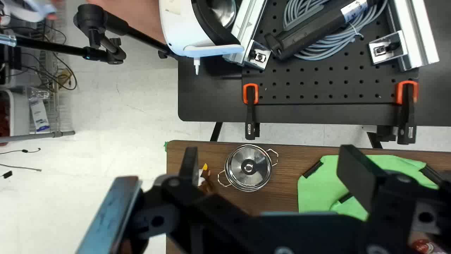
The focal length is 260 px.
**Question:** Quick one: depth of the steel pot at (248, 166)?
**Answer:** 55.2cm

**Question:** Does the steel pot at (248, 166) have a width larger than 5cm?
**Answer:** yes

